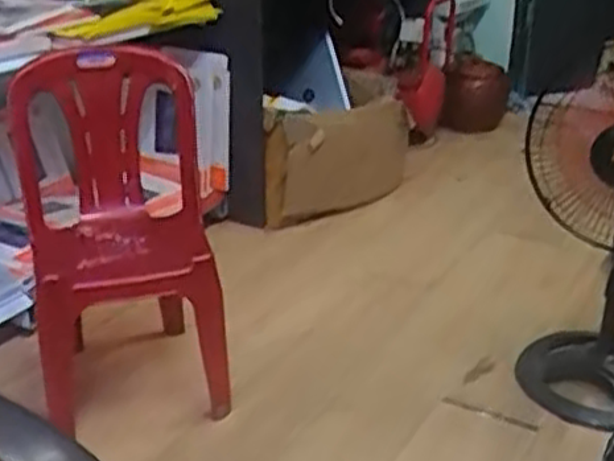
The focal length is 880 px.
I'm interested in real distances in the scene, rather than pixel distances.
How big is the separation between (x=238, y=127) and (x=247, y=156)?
0.080 metres

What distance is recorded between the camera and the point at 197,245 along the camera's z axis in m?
1.623

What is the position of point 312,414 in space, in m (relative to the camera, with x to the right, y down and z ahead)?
(0.011, 0.392, 1.876)

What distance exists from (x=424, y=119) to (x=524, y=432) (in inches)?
56.54

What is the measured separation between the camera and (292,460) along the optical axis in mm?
1699

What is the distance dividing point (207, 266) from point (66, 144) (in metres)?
0.906

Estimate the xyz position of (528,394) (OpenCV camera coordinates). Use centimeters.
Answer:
(40.7, 30.0, 160.7)

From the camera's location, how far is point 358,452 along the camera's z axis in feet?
5.649

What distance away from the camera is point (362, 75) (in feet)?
8.877

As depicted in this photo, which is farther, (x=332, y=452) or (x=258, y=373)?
(x=258, y=373)

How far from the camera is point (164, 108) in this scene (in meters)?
2.357

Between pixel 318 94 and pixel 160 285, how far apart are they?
1.405m

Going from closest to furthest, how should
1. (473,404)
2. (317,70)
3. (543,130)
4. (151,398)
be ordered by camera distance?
(473,404), (151,398), (543,130), (317,70)

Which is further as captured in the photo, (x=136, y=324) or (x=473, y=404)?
(x=136, y=324)

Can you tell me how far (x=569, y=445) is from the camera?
1.499 m

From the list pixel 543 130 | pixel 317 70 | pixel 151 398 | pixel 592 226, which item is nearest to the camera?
pixel 592 226

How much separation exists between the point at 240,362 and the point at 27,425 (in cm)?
144.8

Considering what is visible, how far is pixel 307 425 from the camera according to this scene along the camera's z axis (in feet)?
5.937

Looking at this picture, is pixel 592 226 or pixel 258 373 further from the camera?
pixel 258 373

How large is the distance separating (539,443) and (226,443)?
603 mm

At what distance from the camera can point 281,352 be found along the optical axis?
2.033m

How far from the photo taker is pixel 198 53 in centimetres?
231.0

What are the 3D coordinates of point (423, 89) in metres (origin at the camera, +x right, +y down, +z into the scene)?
(0.373, -0.454, 2.821)
